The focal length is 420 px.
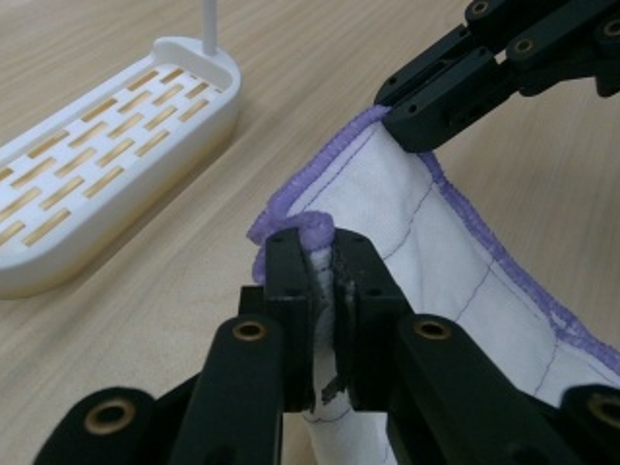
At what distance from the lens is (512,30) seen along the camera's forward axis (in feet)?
0.477

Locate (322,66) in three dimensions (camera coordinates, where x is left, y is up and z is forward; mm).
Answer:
(-8, 110, 280)

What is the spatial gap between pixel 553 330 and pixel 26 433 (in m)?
0.217

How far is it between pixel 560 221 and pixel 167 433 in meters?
0.243

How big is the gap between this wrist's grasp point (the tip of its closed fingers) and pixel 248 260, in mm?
82

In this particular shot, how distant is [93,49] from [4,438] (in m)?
0.218

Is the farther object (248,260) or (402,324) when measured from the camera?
(248,260)

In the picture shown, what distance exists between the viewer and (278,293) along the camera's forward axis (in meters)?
0.076

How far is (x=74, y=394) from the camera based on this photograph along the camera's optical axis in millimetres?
147

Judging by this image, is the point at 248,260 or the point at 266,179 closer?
the point at 248,260

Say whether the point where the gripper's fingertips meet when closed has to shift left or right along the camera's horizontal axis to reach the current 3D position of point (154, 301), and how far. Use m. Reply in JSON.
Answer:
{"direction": "left", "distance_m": 0.067}

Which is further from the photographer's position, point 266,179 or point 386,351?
point 266,179

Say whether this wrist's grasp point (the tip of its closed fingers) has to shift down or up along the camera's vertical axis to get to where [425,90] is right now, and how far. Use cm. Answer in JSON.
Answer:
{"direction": "up", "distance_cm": 5.7}

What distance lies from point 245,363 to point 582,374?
0.598ft

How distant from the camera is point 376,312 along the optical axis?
7.4 centimetres

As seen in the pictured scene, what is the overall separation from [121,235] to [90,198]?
0.026 m

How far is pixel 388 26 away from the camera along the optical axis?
0.322 m

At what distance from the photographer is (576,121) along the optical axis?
0.968ft

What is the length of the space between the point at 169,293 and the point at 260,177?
3.06 inches

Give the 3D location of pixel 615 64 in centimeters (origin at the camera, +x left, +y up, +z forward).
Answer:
(-8.6, 4.8, 12.5)

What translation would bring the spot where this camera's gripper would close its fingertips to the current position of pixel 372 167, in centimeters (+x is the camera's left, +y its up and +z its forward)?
(-1.9, 2.9, 2.4)

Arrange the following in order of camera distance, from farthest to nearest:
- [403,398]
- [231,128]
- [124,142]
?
[231,128], [124,142], [403,398]

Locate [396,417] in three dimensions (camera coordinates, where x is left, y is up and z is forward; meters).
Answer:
(-0.014, -0.031, 0.071)

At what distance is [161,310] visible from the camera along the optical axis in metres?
0.170

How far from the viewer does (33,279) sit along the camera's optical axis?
154mm

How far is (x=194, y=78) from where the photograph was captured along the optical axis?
0.764ft

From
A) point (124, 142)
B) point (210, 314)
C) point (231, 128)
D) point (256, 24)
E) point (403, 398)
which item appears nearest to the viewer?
point (403, 398)
